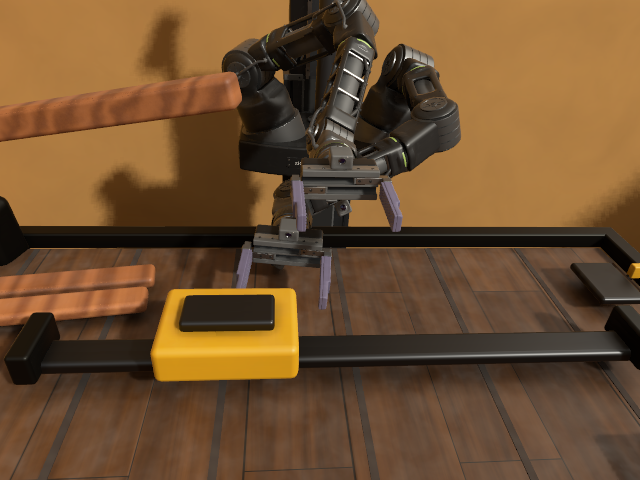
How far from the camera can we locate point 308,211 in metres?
0.890

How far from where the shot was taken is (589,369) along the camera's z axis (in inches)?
29.29

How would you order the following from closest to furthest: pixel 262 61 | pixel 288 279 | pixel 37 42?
pixel 288 279 < pixel 262 61 < pixel 37 42

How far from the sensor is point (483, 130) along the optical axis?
2.066 meters

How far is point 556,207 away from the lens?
2.295 meters

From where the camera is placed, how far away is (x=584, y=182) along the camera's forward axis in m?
2.235

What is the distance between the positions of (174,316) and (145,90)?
34.5 cm

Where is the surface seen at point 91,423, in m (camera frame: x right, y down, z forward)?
(-0.288, 0.231, 0.625)

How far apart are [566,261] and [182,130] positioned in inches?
59.27

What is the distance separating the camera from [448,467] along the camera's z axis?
0.596 m

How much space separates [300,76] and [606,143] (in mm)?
1482

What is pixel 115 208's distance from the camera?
83.96 inches

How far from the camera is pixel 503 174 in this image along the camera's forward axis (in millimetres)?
2183

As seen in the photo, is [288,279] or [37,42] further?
[37,42]

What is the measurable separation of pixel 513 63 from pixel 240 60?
4.063 ft

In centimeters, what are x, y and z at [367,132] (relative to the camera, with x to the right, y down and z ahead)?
(12.1, -27.5, 127.0)

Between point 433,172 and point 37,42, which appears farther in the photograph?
point 433,172

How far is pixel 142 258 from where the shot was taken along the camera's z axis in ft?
3.065

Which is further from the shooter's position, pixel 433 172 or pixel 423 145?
pixel 433 172

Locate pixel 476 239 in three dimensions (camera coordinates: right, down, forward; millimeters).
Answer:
(320, -1, 1017)

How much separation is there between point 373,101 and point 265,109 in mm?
274

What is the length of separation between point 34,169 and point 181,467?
182.9 centimetres

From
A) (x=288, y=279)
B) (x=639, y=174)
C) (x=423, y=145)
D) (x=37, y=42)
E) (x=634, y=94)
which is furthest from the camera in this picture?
(x=639, y=174)
